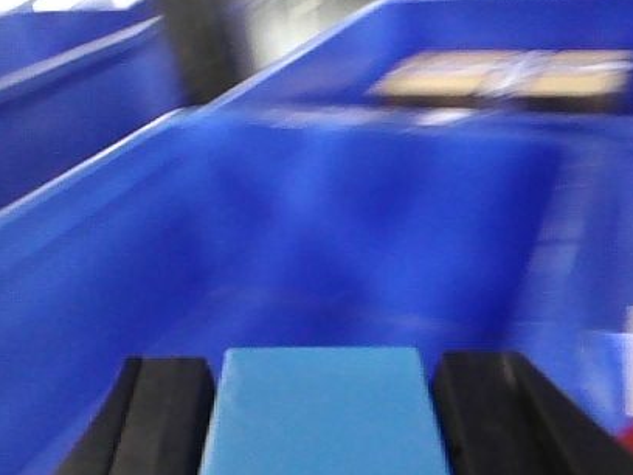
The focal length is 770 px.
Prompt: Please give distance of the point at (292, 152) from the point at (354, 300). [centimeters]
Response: It's about 13.0cm.

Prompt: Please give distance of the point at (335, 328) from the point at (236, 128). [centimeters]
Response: It's about 17.1cm.

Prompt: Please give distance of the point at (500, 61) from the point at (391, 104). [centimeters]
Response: It's about 14.1cm.

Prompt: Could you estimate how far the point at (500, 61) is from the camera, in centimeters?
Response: Depth: 89.2cm.

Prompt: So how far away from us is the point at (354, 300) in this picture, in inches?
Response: That's 24.1in.

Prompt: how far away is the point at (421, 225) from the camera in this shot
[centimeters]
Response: Looks like 56.2cm.

